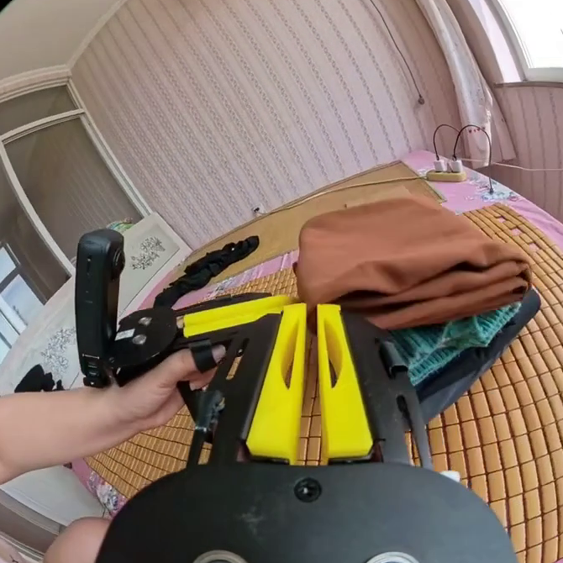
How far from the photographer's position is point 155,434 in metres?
0.496

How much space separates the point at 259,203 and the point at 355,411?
6.085 feet

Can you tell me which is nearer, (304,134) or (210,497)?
(210,497)

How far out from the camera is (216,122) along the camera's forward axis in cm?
145.2

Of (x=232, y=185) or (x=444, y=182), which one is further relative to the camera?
(x=232, y=185)

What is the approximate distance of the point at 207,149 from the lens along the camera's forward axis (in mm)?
1592

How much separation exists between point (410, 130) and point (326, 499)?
1.776m

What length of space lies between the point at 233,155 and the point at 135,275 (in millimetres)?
1125

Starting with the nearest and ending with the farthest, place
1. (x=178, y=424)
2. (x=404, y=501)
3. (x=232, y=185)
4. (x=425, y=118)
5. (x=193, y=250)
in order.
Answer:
(x=404, y=501) → (x=178, y=424) → (x=425, y=118) → (x=232, y=185) → (x=193, y=250)

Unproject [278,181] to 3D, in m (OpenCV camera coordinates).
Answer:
(-0.034, -0.733, 1.654)

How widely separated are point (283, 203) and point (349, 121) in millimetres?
759

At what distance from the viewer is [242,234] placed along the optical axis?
1.586 meters

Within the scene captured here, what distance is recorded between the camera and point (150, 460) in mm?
430

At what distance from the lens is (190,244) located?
2.154 meters

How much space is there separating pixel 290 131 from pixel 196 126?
0.693 m

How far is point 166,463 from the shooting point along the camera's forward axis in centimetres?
40.6

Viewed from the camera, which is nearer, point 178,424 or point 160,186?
point 178,424

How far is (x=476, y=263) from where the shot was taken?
0.155 m

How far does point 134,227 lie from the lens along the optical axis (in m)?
1.721

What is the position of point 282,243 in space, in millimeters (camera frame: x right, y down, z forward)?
(4, -173, 1063)

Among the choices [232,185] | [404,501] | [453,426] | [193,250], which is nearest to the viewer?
[404,501]

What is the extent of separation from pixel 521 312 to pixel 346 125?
1.530 metres

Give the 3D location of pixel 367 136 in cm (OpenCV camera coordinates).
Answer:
(53.1, -96.3, 132.5)
